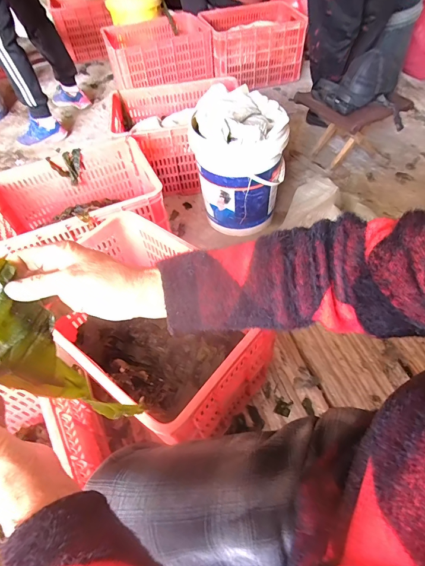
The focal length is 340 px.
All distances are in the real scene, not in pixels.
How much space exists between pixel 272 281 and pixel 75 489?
9.72 inches

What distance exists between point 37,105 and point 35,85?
0.280ft

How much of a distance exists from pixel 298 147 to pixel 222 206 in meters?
0.793

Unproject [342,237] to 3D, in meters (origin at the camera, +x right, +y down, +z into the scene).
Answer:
(0.132, -0.046, 0.340)

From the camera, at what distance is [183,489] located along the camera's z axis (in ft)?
1.122

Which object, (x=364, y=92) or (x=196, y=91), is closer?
(x=364, y=92)

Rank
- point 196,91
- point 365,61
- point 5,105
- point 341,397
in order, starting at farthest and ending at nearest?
point 5,105 → point 196,91 → point 365,61 → point 341,397

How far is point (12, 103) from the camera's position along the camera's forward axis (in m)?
2.226

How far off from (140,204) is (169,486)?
854mm

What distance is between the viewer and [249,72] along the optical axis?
2.238 meters

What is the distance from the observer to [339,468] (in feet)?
1.108

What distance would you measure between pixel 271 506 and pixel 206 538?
73 mm

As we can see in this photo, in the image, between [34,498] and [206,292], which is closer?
[34,498]

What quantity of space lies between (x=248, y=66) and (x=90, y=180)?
1.508 m

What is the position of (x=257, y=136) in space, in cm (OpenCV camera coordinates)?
(13.7, -43.4, 102.7)

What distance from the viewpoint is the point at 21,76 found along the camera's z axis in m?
1.651

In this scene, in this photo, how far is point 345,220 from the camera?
34.1cm

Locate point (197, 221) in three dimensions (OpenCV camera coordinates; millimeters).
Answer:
(-57, -247, 1396)

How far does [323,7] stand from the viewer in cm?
145.8

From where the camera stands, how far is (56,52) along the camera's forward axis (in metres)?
1.971

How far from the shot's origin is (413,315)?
0.892 ft

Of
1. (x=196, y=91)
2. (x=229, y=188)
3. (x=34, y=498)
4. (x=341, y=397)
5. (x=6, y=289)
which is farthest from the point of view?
(x=196, y=91)

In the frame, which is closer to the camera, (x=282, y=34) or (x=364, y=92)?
(x=364, y=92)
